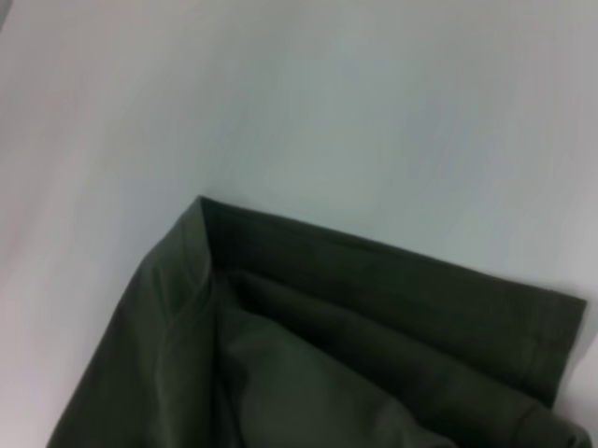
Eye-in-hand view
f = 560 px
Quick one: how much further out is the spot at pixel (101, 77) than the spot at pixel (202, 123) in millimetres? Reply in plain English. Looks like 104 millimetres.
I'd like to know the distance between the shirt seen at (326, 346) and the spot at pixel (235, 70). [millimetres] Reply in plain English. Best guess: 231 millimetres.
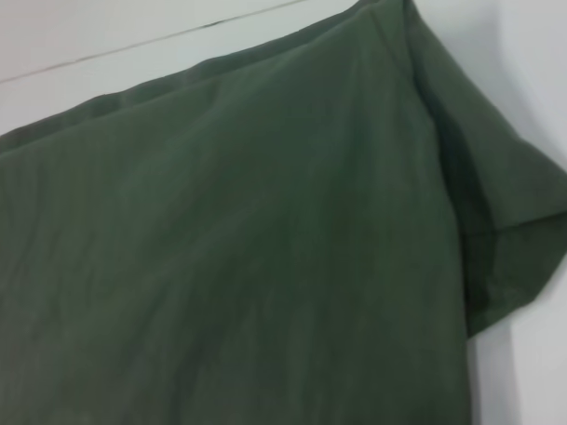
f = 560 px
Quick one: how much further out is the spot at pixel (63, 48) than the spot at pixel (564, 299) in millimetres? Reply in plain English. Looks like 228 millimetres.
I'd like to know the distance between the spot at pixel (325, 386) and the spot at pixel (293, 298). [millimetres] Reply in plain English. Best guess: 43 millimetres.
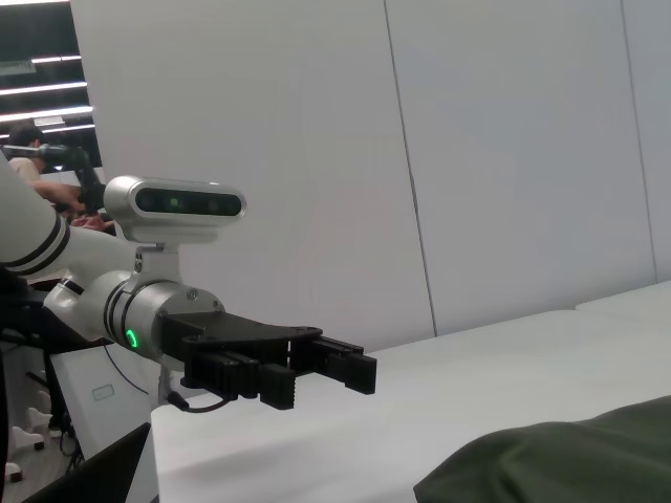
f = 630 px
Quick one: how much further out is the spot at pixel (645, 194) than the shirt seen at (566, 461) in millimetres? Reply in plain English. Looks like 640 millimetres.
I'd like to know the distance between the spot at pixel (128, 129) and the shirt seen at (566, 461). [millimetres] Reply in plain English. Best guess: 644 millimetres.
